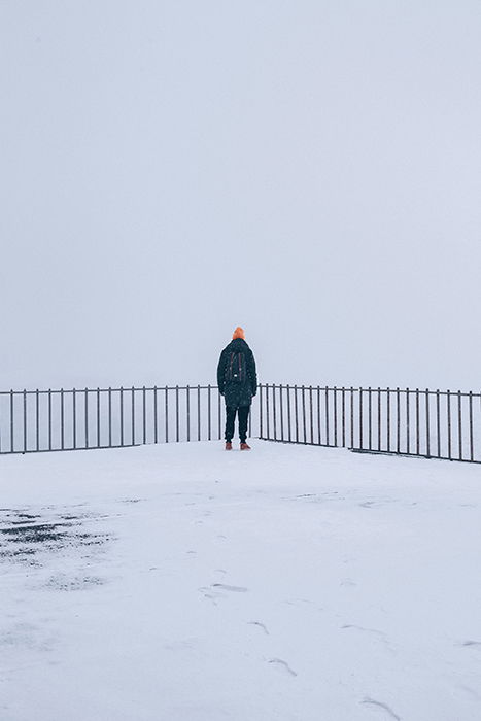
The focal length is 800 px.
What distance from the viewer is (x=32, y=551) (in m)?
6.17

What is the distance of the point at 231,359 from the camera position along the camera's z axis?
1380 centimetres

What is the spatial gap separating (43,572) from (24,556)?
0.57 meters

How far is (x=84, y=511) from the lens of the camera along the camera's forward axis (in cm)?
793

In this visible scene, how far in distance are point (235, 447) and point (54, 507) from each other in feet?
21.8

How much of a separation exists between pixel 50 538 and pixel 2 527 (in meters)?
0.72

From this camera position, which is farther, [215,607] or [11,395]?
[11,395]

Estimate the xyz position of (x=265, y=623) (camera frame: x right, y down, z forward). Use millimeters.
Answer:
(132, 1406, 4277)

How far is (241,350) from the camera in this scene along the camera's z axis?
45.3 ft

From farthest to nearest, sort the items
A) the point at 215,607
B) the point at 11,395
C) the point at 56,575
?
the point at 11,395
the point at 56,575
the point at 215,607

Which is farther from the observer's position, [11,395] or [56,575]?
[11,395]

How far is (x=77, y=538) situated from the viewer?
6.64m

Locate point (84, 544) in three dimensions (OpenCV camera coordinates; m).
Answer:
(-1.24, 1.47, 6.38)

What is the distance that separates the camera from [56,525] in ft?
23.7

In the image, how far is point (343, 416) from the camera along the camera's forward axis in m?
13.7

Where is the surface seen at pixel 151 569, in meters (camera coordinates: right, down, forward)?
(-0.61, 1.43, 5.50)

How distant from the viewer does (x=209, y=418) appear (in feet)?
49.9

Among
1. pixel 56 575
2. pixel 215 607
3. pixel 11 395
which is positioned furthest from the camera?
pixel 11 395

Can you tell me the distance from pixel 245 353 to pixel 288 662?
10221mm

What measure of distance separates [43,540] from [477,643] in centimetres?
386

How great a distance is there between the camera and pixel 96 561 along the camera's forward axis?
577 centimetres

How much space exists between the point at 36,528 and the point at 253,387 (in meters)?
7.18
